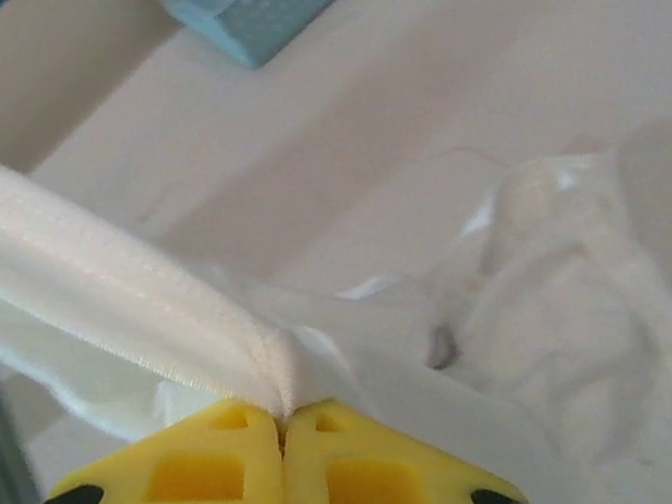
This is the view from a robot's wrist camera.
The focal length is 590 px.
farther target (the stitched hem at column 60, row 258, the spot at column 520, row 20):
The spot at column 520, row 20.
depth gap the spot at column 63, row 446 vs the spot at column 79, row 480:
15.0 inches.
the spot at column 496, row 219 z distance from camera:
15.3 inches.
the stitched hem at column 60, row 258 ↔ the spot at column 496, row 219 distance:
13.1 inches.
camera range to the spot at column 605, row 295:
13.7 inches.
the spot at column 593, row 196 depth (from camera):
14.5 inches.
